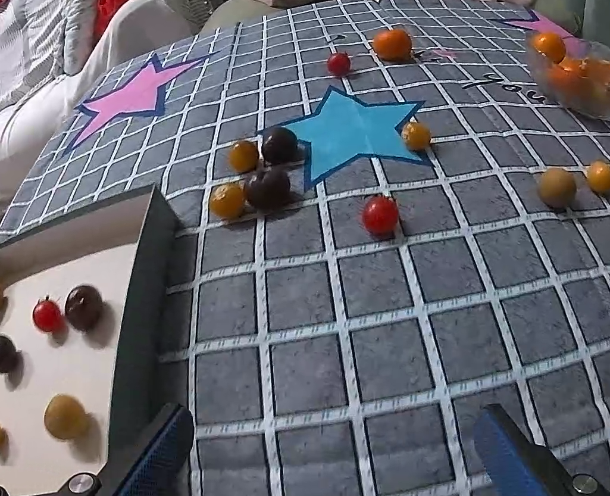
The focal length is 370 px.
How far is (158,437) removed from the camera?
0.09 metres

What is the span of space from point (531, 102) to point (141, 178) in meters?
0.35

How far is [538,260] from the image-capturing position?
0.17 metres

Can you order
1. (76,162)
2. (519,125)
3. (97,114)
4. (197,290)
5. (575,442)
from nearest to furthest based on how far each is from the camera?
(575,442), (197,290), (519,125), (76,162), (97,114)

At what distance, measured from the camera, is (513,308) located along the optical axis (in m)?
0.16

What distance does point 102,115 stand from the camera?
41.4 centimetres

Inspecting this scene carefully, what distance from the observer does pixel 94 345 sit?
19.2 cm

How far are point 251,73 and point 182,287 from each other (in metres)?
0.27

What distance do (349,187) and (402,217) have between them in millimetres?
41

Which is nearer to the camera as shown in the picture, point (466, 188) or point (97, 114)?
point (466, 188)

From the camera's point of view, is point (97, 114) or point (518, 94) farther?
point (97, 114)

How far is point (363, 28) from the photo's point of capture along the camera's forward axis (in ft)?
1.36

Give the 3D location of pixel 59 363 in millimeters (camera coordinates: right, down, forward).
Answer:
(-161, 67, 190)

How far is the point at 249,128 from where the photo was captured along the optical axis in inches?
11.67

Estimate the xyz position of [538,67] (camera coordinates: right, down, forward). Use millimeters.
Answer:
(206, -177, 259)

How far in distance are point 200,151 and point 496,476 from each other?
29.4 cm

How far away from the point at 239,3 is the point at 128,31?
0.28 metres

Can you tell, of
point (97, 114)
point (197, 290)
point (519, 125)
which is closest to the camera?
point (197, 290)

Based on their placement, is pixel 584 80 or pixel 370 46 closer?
pixel 584 80

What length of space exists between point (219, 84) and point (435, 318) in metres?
0.33

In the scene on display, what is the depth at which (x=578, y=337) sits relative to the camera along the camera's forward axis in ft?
0.47

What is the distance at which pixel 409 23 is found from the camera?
0.41m

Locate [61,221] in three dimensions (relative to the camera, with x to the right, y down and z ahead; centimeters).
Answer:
(-18.5, -2.7, 23.5)
